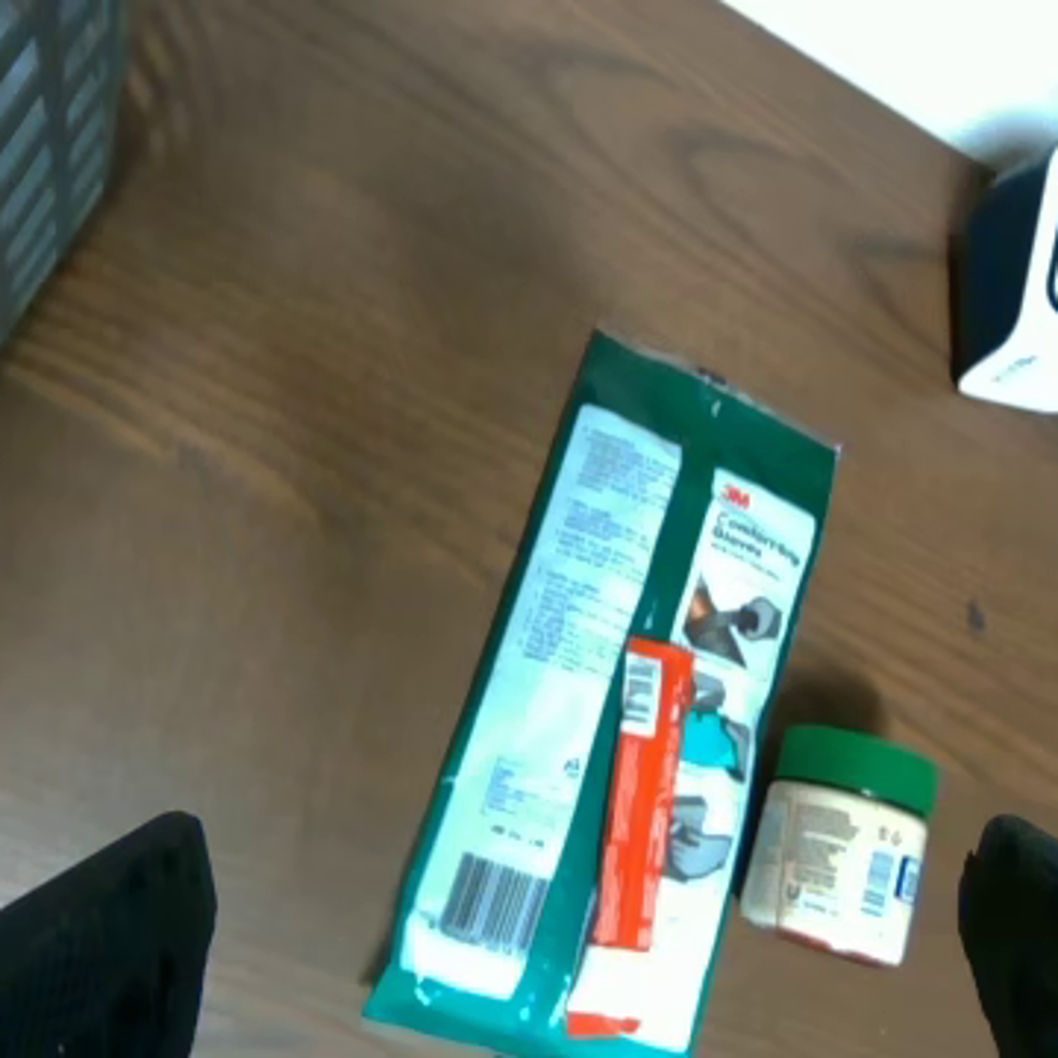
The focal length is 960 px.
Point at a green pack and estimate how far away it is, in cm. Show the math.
Position in the image: (680, 501)
Endpoints: (477, 673), (754, 761)
Apparent size = √((754 - 477)² + (761 - 673)²) = 291 px
True size ≈ 12.9 cm
Distance from the camera = focal length · true size / apparent size = 960 · 12.9 / 291 = 42.6 cm
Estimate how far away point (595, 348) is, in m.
0.444
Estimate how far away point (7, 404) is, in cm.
35.2
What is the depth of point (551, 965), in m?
0.368
